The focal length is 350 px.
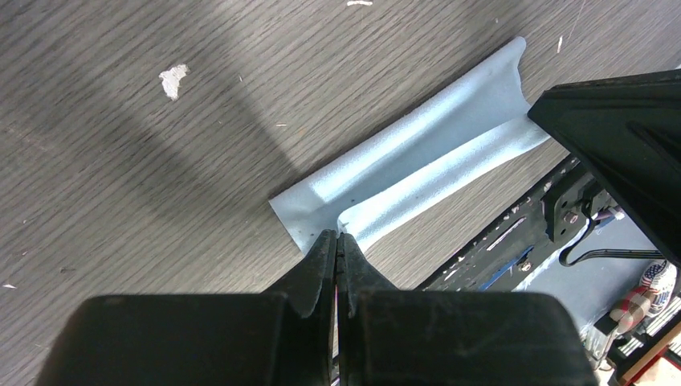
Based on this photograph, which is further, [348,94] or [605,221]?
[605,221]

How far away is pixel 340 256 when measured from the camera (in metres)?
0.111

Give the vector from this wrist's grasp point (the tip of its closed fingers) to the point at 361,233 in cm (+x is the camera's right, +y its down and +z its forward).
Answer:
(1.2, 0.0, 1.2)

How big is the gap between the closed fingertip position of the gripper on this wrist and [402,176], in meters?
0.042

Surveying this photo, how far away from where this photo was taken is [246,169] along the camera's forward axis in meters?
0.127

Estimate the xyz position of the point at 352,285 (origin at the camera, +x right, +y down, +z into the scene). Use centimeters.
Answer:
(0.3, 2.2, 8.6)

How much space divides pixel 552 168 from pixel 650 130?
139 mm

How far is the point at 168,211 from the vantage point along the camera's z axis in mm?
121

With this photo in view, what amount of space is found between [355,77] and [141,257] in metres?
0.102

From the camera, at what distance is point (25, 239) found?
0.338ft

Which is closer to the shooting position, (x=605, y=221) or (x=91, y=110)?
(x=91, y=110)

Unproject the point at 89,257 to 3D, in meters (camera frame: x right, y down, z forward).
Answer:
(-0.084, 0.021, 0.115)

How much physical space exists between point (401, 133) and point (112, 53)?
0.349 ft

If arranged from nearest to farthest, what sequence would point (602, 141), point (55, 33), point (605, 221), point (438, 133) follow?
1. point (55, 33)
2. point (602, 141)
3. point (438, 133)
4. point (605, 221)

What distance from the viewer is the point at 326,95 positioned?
0.127 meters

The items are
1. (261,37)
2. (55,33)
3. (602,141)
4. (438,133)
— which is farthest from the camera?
(438,133)

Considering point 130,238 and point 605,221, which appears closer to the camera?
point 130,238

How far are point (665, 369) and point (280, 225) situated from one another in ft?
8.243

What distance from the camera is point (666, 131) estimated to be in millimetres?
110

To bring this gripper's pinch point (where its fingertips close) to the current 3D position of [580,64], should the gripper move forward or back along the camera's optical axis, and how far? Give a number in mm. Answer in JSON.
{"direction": "forward", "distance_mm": 46}

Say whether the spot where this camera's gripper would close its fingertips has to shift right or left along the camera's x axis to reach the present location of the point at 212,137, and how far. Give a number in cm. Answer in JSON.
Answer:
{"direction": "left", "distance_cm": 4.0}

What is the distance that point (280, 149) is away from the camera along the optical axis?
0.130 metres

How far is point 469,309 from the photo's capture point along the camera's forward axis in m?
0.033

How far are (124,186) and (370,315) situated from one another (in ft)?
0.345

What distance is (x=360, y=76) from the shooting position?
0.428ft

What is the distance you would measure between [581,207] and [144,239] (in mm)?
308

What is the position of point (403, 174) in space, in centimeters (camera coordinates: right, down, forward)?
(2.9, -0.9, 15.9)
